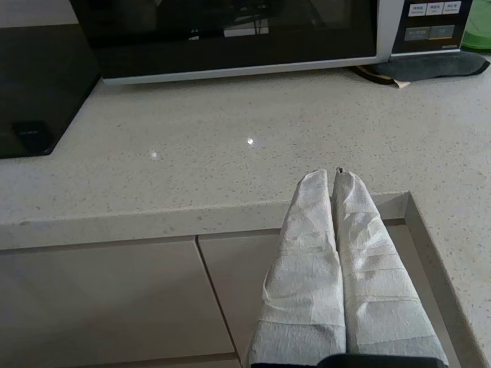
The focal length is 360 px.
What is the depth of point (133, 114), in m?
0.448
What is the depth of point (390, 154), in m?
0.367
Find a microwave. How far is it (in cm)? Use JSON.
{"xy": [159, 39], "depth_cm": 42.3}
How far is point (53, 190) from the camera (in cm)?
36.0
